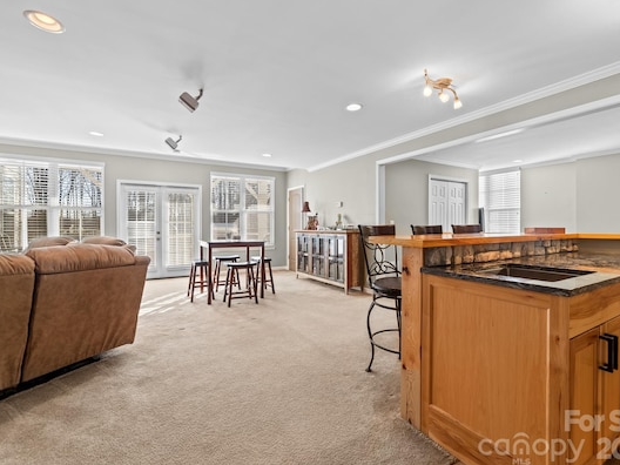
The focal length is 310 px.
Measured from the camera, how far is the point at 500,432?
1.30 metres

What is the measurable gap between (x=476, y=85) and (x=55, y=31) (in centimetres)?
340

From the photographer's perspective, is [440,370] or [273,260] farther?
[273,260]

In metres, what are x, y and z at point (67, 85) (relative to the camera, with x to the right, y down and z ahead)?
(-2.33, -1.42, 2.98)

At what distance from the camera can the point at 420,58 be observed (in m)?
2.47

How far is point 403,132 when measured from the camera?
14.5 feet

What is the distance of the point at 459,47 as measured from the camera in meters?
2.31

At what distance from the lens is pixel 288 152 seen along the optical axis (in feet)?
18.7

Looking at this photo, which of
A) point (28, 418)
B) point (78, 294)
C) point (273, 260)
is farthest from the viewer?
point (273, 260)

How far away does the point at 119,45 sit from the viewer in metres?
2.30

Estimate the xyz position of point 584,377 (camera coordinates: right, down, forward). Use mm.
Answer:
(1062, 561, 1216)

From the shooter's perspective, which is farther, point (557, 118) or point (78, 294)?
point (557, 118)

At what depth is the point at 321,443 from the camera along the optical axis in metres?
1.57

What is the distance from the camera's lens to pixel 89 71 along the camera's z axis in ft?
8.82

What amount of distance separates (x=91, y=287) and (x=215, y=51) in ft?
6.54

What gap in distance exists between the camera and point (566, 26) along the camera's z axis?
2.05 metres

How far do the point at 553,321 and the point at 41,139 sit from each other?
6710mm

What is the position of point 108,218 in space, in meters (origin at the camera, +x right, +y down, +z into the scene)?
(-3.79, -0.26, 5.87)

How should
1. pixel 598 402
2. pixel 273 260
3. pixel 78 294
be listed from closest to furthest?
pixel 598 402
pixel 78 294
pixel 273 260

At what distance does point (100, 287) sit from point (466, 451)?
2.51 m

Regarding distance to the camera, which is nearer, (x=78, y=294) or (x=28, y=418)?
(x=28, y=418)

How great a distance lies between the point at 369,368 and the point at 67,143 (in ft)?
19.9

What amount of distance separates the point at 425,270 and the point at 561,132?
14.1 ft
